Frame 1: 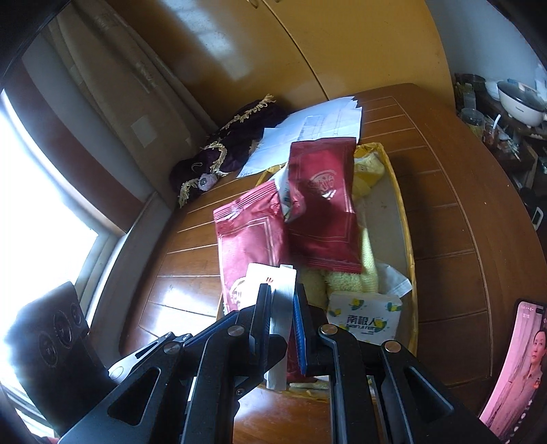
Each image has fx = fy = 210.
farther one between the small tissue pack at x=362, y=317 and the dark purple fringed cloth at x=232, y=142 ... the dark purple fringed cloth
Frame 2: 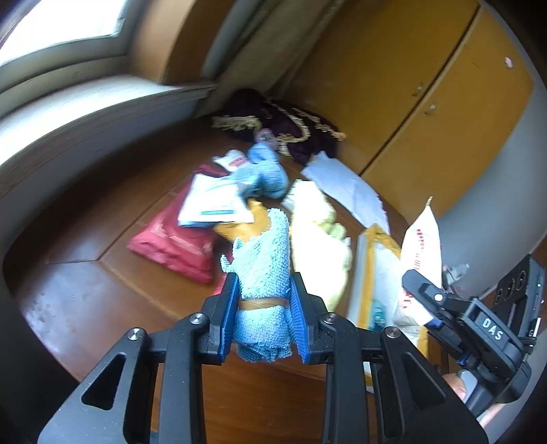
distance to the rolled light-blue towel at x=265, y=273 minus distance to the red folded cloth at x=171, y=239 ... -80 mm
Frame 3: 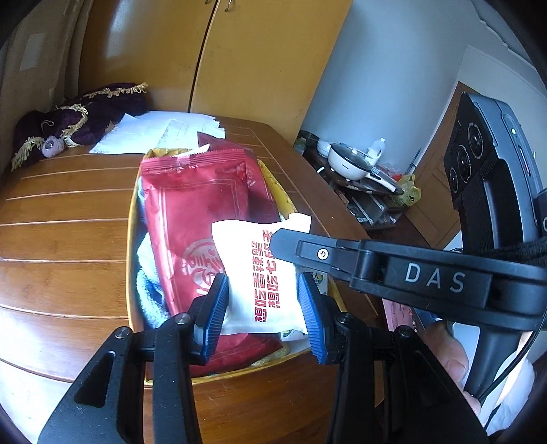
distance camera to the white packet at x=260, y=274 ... 123 mm
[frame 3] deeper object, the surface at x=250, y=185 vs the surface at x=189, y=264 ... the surface at x=250, y=185
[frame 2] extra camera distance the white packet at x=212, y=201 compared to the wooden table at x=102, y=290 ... 68 mm
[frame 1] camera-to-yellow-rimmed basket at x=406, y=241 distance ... 162 mm
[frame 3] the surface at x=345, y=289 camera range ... 252 mm
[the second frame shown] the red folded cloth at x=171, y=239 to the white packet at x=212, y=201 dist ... 54 mm
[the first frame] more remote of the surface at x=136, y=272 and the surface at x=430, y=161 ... the surface at x=136, y=272
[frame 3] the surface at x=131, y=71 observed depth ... 408 mm
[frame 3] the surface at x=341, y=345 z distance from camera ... 64 mm
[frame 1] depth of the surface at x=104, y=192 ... 406 mm
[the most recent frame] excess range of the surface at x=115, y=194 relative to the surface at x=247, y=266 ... 119 mm
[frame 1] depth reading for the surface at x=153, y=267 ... 455 mm
